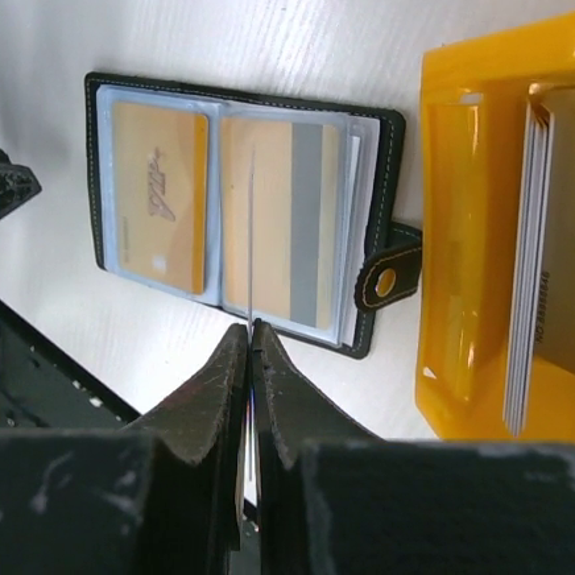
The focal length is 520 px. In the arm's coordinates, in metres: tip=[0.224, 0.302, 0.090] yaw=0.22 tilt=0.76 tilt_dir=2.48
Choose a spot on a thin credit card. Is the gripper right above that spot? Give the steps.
Thin credit card: pixel (161, 143)
Where the gripper would land: (347, 265)
Offset right in the image ≈ -0.087 m
Offset up in the image ≈ 0.044 m
Image right, in the arm's axes = (cos(yaw), sin(yaw)) = (cos(0.22), sin(0.22)) = (0.976, 0.218)
Image up, in the arm's axes = (-sin(yaw), cos(yaw)) = (-0.218, 0.976)
Move = offset right × image right + offset up × image up = -0.087 × (0.976, 0.218) + 0.044 × (-0.218, 0.976) = (-0.095, 0.024) m
Goal = tip + move = (0.224, 0.302) + (-0.095, 0.024) = (0.129, 0.326) m
Distance to move = √((-0.095)² + 0.024²) = 0.098 m
Lined up (within 0.02 m)? 0.098 ≥ 0.02, so no
